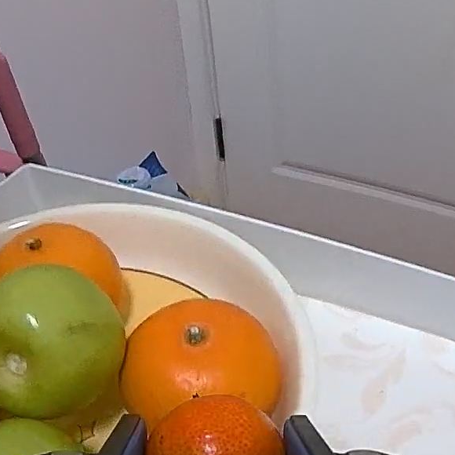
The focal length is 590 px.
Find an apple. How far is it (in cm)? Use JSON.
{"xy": [47, 333], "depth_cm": 17.8}
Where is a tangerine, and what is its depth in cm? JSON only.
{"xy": [217, 453], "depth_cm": 12.5}
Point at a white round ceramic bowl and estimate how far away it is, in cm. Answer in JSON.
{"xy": [161, 241], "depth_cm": 27.9}
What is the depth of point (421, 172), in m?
1.167
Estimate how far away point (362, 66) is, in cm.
107.3
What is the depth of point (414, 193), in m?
1.211
